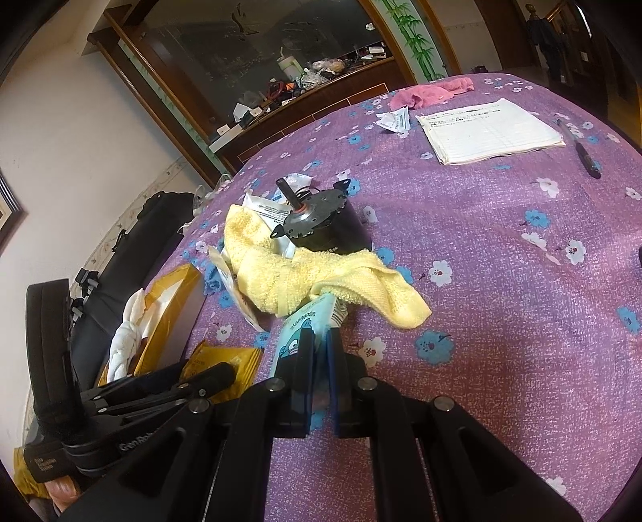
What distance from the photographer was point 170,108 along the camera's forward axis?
1.239 meters

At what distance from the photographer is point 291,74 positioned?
3.451 feet

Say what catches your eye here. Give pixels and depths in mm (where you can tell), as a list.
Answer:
- yellow towel (321,277): 161 mm
- pink cloth (433,90): 368 mm
- notepad (490,129): 224 mm
- pen (582,153)
- black motor (321,225): 172 mm

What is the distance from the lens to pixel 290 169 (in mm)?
468

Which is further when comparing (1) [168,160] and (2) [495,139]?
(1) [168,160]

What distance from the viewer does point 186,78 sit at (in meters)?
1.102

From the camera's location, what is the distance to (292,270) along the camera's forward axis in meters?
0.174

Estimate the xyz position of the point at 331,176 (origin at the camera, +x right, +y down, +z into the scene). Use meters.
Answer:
(0.017, -0.137, 0.343)

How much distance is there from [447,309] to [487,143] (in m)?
0.219

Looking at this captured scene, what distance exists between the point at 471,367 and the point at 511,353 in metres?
0.024

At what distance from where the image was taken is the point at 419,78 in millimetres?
869

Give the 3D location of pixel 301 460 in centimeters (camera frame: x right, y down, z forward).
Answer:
(-1.1, 11.5, 11.7)

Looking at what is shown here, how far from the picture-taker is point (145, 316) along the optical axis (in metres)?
0.366

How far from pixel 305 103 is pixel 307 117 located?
3.28 inches

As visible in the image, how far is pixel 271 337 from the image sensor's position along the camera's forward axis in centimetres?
19.1

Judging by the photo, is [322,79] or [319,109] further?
[319,109]

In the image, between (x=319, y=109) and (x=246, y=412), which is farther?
(x=319, y=109)

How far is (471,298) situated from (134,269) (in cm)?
144.6
